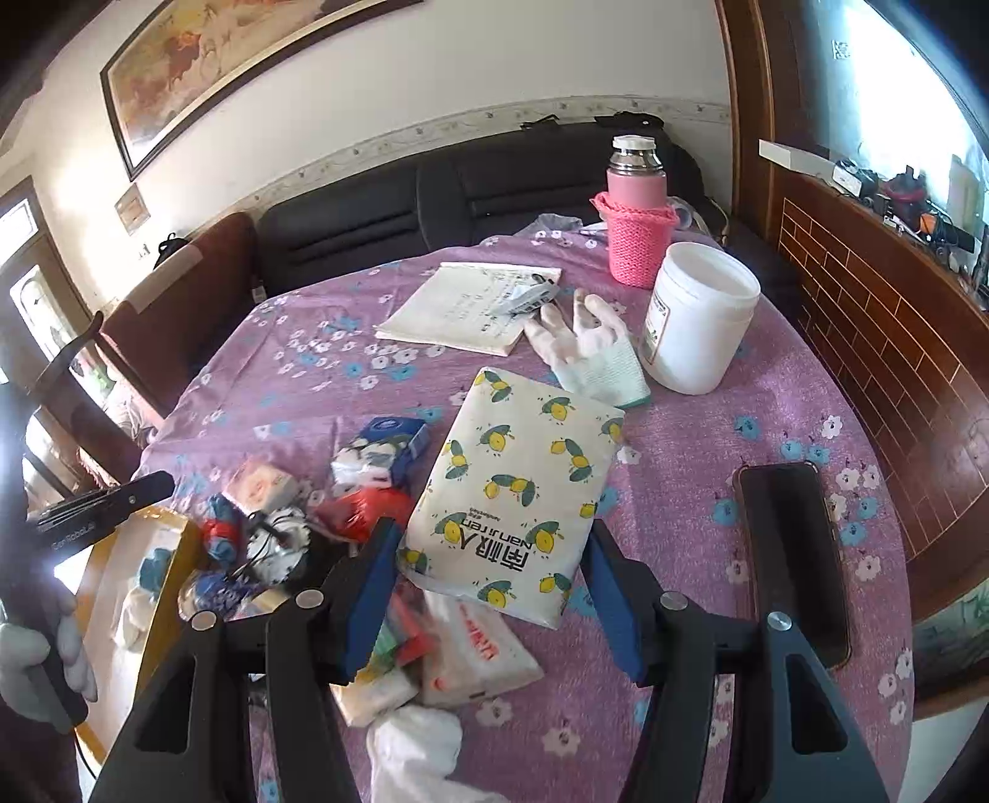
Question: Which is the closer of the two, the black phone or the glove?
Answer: The black phone.

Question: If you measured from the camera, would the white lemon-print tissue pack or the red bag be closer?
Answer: The white lemon-print tissue pack.

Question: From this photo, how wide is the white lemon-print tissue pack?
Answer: 53 mm.

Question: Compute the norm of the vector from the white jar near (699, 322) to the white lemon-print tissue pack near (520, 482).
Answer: 211 mm.

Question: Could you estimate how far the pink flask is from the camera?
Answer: 356 mm.

